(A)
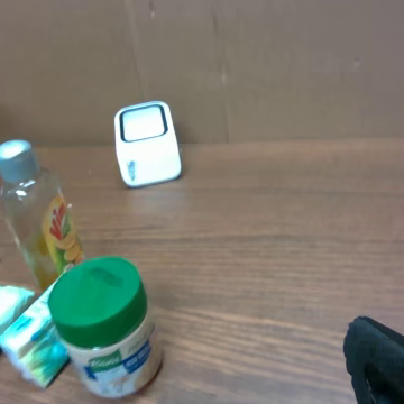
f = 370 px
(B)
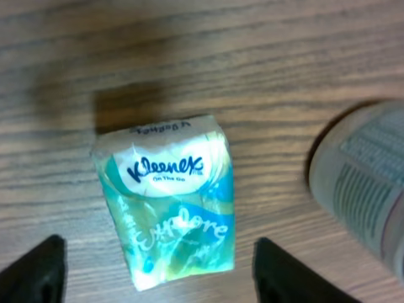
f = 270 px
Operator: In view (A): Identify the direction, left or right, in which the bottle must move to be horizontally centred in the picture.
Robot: right
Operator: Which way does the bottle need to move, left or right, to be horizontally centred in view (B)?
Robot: left
